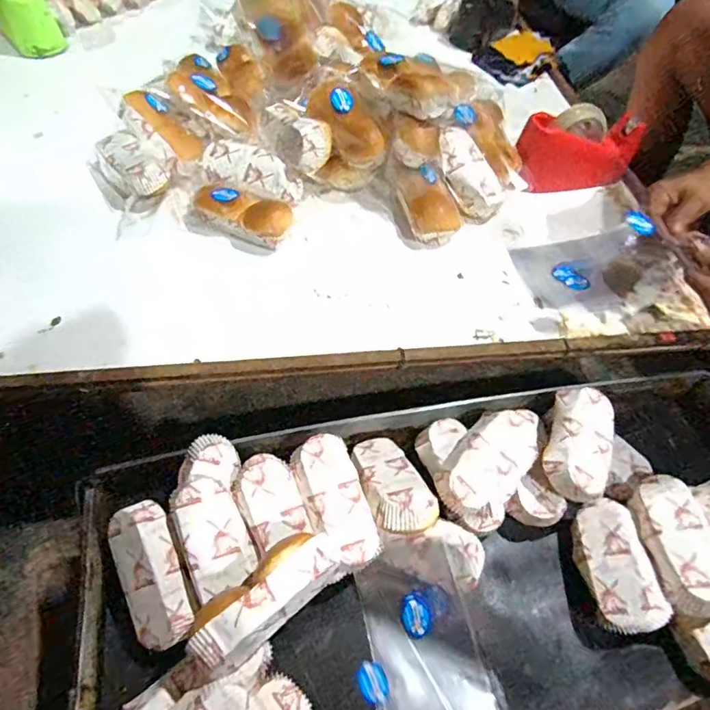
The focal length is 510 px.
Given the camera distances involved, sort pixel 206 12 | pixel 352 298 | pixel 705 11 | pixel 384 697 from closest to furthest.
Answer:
pixel 384 697 < pixel 352 298 < pixel 705 11 < pixel 206 12

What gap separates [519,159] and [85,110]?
2.381 feet

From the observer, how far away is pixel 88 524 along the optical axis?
1.777 feet

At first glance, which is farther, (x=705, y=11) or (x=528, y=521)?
(x=705, y=11)

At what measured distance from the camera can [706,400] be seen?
0.692m

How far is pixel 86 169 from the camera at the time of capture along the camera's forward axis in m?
0.775

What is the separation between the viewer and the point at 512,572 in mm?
602

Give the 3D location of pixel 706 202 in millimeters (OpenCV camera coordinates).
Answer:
(427, -186, 618)

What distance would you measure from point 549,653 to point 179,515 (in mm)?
424

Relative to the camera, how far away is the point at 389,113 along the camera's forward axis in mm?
719

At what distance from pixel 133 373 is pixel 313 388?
38.1 cm

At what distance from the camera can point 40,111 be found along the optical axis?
0.857 m

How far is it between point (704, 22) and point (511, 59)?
39.3 cm

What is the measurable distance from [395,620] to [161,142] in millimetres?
695

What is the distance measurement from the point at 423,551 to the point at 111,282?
503mm

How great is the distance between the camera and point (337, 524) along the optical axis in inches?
20.34

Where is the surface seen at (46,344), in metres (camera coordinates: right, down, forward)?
(-0.353, -0.012, 0.582)

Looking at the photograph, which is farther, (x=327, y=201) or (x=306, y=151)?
(x=327, y=201)

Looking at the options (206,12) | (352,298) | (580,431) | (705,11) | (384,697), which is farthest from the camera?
(206,12)

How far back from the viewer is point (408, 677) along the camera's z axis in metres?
0.527

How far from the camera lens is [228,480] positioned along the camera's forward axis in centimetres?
55.4

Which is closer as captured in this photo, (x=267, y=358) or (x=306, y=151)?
(x=267, y=358)

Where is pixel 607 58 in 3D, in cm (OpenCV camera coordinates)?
(56.6, -66.4, 113.6)
